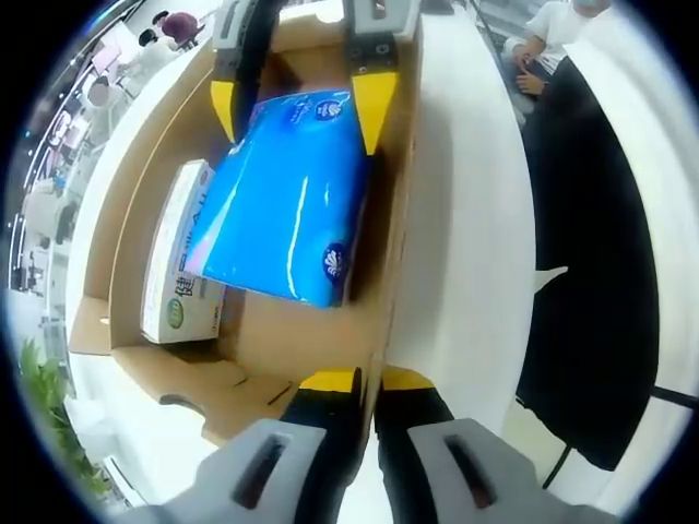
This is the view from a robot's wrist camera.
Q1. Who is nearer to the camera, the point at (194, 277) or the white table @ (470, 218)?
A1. the point at (194, 277)

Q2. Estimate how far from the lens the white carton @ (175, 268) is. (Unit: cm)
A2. around 10.2 centimeters

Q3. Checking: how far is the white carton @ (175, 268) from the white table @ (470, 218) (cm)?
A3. around 19.6 centimeters

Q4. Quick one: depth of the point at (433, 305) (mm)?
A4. around 145 millimeters

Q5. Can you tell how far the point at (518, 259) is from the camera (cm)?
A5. around 14.3 centimeters

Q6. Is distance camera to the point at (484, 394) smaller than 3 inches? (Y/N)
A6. N

